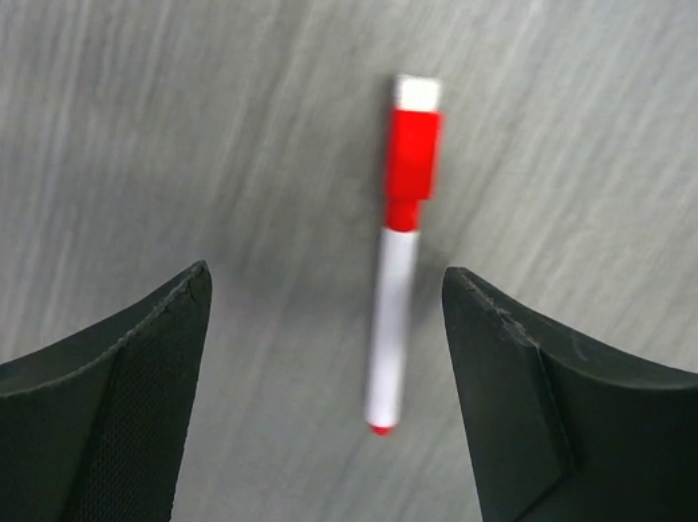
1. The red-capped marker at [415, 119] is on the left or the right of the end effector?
Going by the photo, right.
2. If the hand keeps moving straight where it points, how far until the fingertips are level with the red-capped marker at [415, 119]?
Still 0.021 meters.
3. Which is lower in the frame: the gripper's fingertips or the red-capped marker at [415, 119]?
The gripper's fingertips are lower in the frame.
